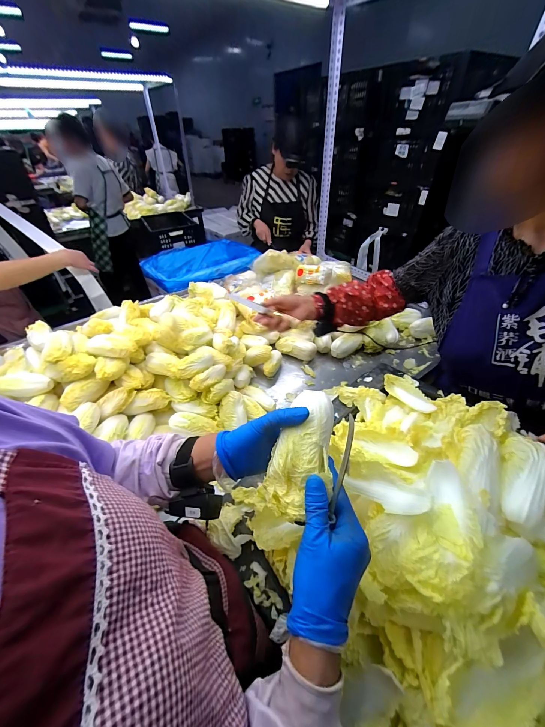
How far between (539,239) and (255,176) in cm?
166.6

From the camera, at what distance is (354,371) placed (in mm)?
984

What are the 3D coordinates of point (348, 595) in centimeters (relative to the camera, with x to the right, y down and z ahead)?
(7.0, 21.5, 25.2)

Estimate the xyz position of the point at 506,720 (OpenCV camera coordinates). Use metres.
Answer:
(0.224, 0.342, 0.260)

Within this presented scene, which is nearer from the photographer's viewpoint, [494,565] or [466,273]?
[494,565]

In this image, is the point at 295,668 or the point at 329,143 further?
the point at 329,143

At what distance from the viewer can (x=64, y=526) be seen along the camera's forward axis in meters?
0.185

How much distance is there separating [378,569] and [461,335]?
21.97 inches

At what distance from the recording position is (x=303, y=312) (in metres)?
0.731

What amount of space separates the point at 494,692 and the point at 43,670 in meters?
0.416

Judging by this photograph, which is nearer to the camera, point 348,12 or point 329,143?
point 348,12

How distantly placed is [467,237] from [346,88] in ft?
5.644

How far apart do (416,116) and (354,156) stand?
0.416 m

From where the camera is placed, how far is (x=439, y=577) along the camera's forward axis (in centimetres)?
29.3

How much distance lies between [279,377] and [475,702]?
781mm

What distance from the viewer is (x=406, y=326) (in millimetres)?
1146

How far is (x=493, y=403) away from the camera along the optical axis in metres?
0.501

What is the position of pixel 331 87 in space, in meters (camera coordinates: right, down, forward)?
(0.342, -1.607, 1.583)

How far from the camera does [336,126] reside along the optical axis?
1710mm

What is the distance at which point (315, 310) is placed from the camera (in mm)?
741

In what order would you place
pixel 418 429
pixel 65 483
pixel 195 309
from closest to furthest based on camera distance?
1. pixel 65 483
2. pixel 418 429
3. pixel 195 309

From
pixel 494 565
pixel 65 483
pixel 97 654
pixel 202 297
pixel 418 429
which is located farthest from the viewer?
pixel 202 297

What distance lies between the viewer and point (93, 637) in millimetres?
160
